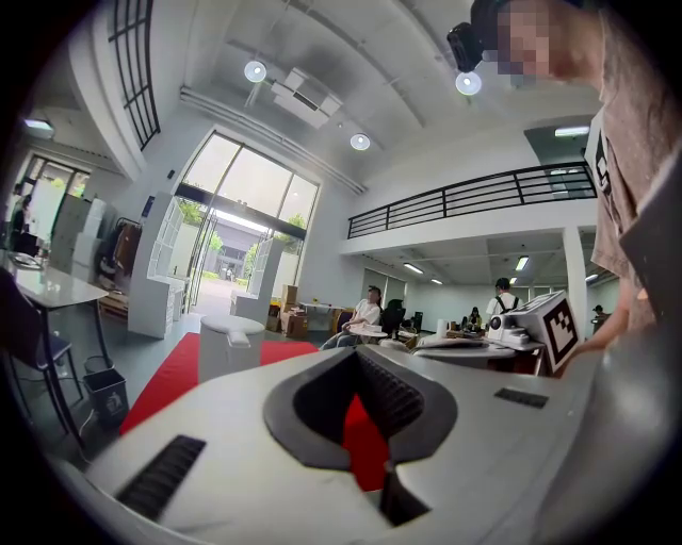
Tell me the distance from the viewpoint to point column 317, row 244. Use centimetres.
421.8 cm
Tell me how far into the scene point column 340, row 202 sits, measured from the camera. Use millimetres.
4737 mm
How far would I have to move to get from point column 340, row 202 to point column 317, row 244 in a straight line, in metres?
1.602 m
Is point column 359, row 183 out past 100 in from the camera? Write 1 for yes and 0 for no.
1
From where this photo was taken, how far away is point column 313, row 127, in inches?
133.6 in
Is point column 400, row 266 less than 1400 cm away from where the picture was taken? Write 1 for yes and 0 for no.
1
